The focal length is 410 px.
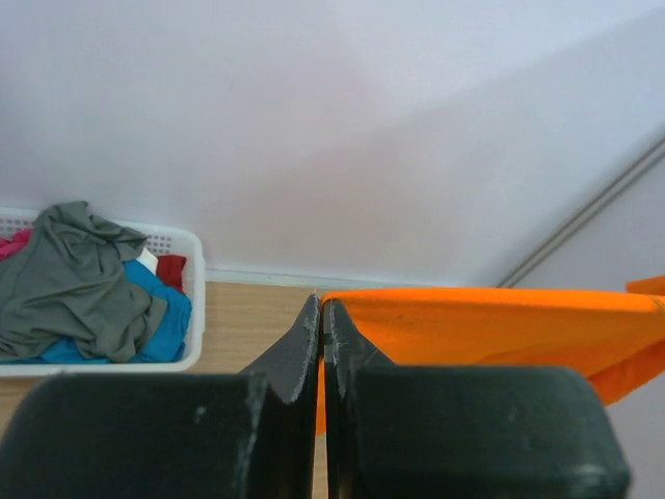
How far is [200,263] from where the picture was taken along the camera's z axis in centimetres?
68.2

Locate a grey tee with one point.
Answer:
(73, 281)

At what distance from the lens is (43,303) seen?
0.51m

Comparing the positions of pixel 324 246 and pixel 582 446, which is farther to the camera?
pixel 324 246

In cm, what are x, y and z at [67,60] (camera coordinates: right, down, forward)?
(-31.5, -22.6, 47.7)

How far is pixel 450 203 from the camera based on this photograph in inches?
32.03

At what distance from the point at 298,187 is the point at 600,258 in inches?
26.78

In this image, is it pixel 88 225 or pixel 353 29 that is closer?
pixel 353 29

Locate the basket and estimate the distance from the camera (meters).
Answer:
(196, 313), 0.621 meters

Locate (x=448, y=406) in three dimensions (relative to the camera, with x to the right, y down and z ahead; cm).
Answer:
(0.9, 1.2, 3.2)

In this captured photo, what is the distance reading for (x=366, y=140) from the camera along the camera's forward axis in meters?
0.66

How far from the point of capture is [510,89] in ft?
2.08

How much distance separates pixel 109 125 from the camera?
0.55 m

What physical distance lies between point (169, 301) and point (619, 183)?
0.91m

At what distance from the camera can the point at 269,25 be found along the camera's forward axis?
0.49 metres

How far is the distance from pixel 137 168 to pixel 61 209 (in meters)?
0.13

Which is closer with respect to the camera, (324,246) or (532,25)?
(532,25)

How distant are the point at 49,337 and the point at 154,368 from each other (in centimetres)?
13.3

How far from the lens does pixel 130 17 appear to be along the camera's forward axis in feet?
1.50
